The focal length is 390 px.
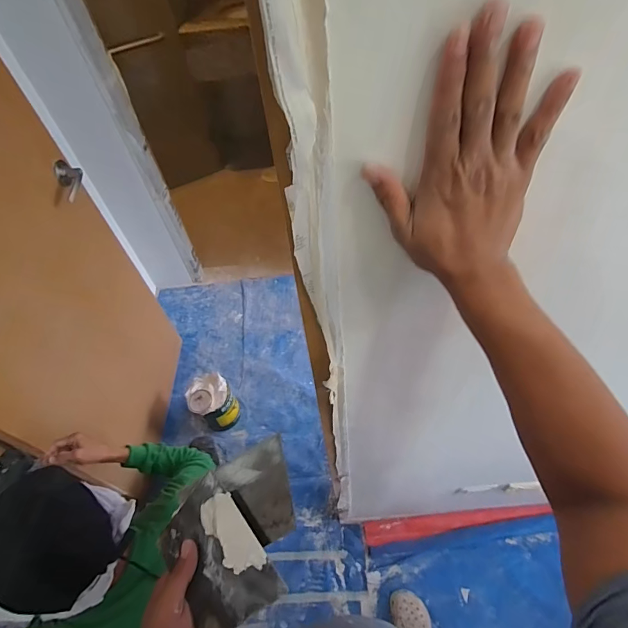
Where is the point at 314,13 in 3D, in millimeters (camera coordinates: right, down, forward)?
(0, -171, 231)

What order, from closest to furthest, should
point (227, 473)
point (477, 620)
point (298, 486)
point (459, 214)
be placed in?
point (459, 214), point (227, 473), point (477, 620), point (298, 486)

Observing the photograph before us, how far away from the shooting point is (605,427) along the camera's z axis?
0.986ft

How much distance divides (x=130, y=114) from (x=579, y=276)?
2072 millimetres

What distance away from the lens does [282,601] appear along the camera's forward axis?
1.254 metres

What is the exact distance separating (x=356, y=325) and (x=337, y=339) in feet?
0.114

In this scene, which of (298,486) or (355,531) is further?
(298,486)

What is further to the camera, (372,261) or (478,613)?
(478,613)

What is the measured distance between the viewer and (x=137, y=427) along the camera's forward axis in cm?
130.3

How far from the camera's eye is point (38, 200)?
3.524 feet

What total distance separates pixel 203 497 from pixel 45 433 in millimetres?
826

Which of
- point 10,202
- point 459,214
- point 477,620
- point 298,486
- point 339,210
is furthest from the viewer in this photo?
point 298,486

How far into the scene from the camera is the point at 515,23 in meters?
0.240

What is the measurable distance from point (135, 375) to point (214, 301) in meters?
0.849

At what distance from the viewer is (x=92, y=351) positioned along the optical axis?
1125 millimetres

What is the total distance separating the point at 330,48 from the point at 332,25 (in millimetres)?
12

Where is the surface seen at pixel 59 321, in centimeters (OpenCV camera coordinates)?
(-67.8, 2.2, 103.2)

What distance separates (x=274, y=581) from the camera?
355 mm

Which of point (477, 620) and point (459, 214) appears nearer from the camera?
point (459, 214)

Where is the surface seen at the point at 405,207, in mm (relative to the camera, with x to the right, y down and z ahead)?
(72, -84, 310)

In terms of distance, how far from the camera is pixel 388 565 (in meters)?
1.303

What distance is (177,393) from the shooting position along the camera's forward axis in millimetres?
1747

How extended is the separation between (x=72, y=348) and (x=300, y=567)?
1.033 meters
